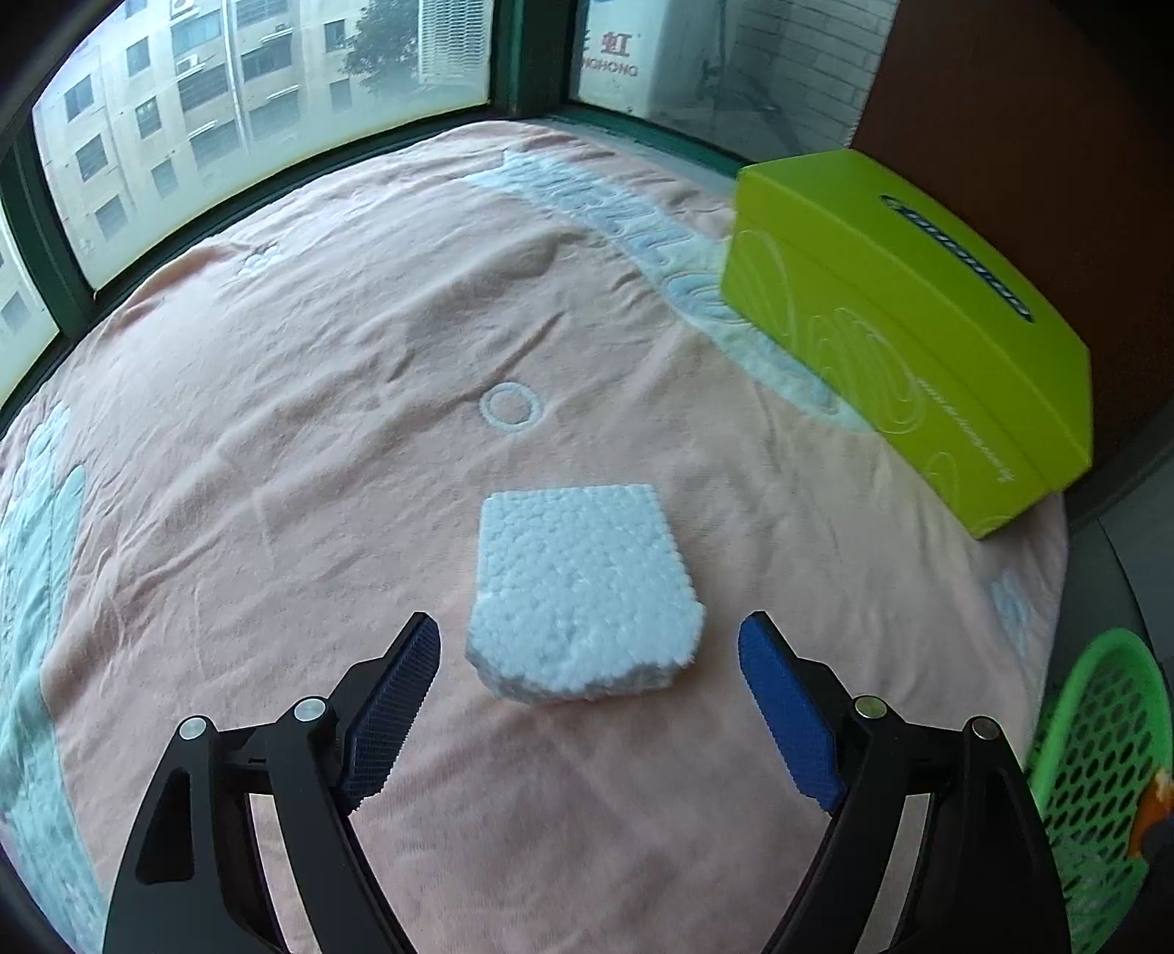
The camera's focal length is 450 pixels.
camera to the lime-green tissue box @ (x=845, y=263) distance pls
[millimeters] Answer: around 155 mm
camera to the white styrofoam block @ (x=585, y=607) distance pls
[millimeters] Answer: around 118 mm
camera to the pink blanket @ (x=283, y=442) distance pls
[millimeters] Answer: around 166 mm
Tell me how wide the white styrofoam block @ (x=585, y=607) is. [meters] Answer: around 0.060 m
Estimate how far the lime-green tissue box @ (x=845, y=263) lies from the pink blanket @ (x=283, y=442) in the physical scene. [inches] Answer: around 10.2 in
